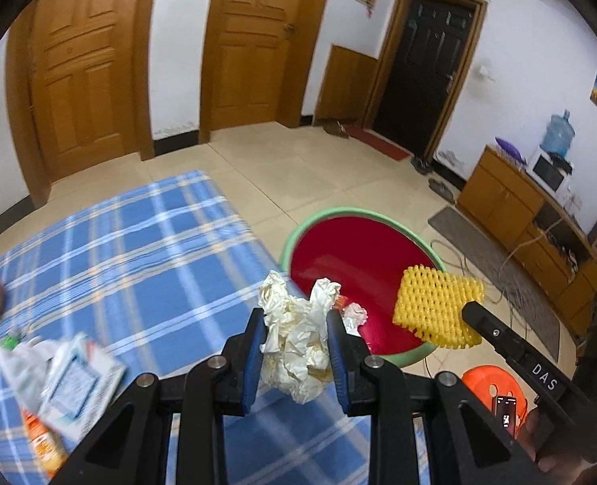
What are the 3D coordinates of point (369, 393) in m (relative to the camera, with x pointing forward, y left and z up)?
(0.061, -0.021, -0.045)

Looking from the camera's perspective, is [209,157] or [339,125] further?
[339,125]

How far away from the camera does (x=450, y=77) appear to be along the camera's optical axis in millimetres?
1644

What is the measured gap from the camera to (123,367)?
14.3 centimetres

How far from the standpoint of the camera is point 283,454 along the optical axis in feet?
0.437

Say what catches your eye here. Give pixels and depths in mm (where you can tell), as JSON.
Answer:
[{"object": "cabinet", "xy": [513, 213]}, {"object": "blue checked tablecloth", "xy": [142, 269], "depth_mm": 226}, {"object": "crumpled cream paper wad", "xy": [298, 340], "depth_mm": 104}]

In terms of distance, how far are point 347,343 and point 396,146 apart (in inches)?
108.58

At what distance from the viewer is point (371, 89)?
2282mm

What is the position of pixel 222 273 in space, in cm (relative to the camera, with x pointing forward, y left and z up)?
(24.4, 7.9, -3.2)

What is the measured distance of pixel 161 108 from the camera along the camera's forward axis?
124.7 cm

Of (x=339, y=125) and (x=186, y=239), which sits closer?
(x=186, y=239)

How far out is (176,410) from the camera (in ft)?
0.186

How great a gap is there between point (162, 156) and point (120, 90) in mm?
621

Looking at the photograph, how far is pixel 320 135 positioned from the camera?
2124 millimetres

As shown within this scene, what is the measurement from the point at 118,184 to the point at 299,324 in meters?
1.590

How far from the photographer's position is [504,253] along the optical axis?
1.371 meters

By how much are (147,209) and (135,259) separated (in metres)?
0.093

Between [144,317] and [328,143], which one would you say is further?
[328,143]
